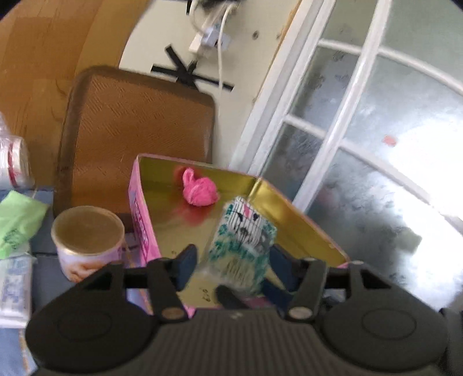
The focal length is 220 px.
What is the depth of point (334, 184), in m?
0.46
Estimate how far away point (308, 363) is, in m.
0.04
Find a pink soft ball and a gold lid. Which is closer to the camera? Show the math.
Pink soft ball: pixel (200, 191), depth ≈ 39.0 cm
Gold lid: pixel (87, 240), depth ≈ 17.7 cm
Depths: 17.7 < 39.0
Closer to the camera: gold lid
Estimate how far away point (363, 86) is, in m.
0.39
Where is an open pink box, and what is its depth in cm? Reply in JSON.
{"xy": [145, 231], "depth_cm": 21.5}
